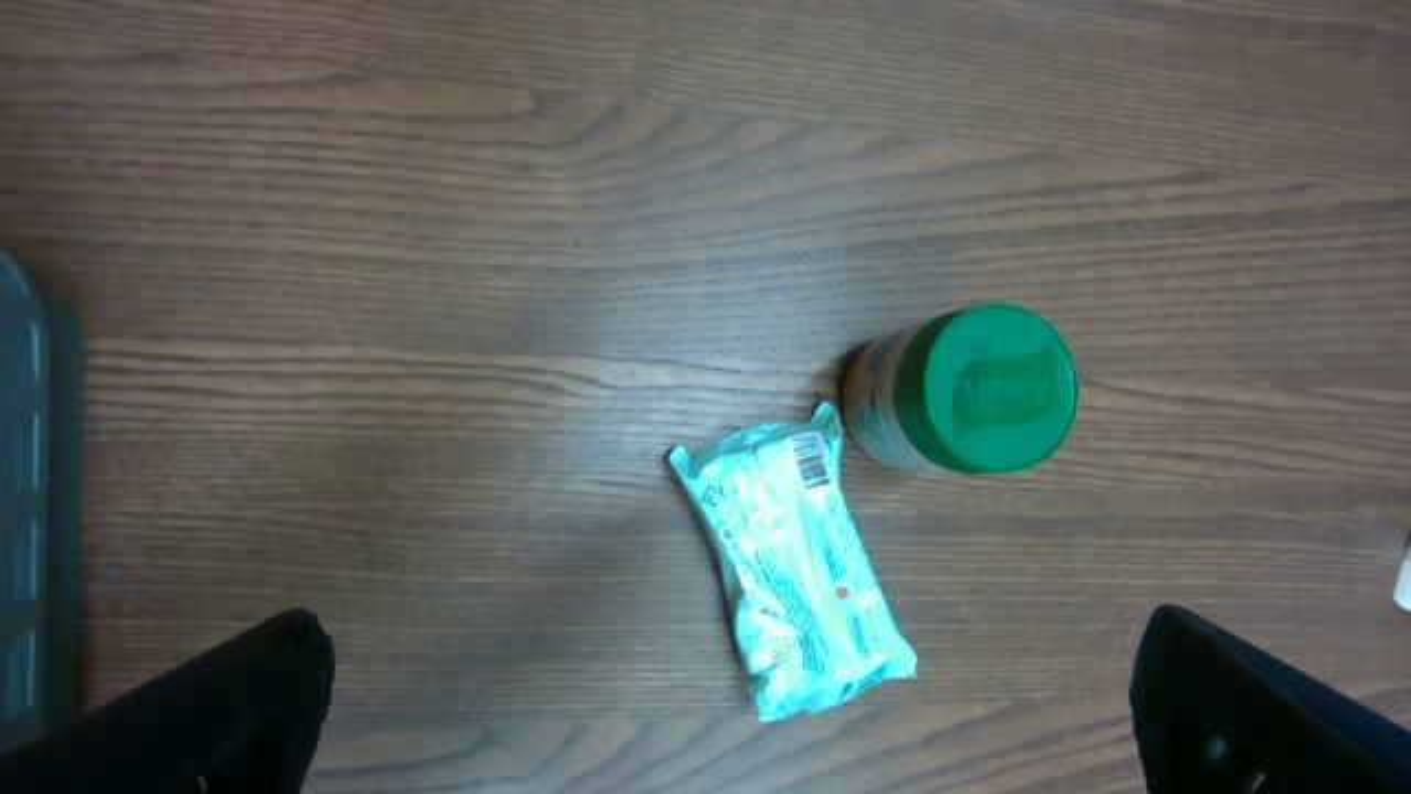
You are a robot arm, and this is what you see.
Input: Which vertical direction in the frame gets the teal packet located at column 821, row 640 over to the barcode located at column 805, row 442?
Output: up
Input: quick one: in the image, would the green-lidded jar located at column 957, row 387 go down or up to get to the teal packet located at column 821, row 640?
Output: down
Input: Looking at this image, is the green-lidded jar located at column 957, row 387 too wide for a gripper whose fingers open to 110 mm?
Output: nope
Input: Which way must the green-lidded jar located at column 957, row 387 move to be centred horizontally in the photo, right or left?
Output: left
